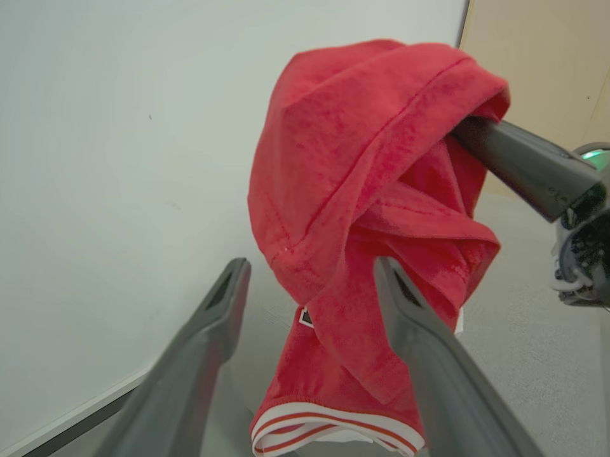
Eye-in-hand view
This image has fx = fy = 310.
Prompt: what is distance between the spot at 216,196 and the spot at 279,45
I need it in centimeters. Number only.
Response: 37.0

Prompt: Distance of the spot at 279,45 from the lens in centimeters? Number only.
Response: 71.0

Prompt: Say the depth of the spot at 212,39. I need it in centimeters. Number only.
Response: 58.8

Prompt: Distance, the spot at 577,371 to the spot at 212,39 in centimeters? Number only.
Response: 81.6

Prompt: So how far away from us is the spot at 577,371 in this picture in centimeters? Number only.
Response: 41.9

Prompt: closest to cam between the spot at 18,264 and the spot at 421,23?
Response: spot at 18,264

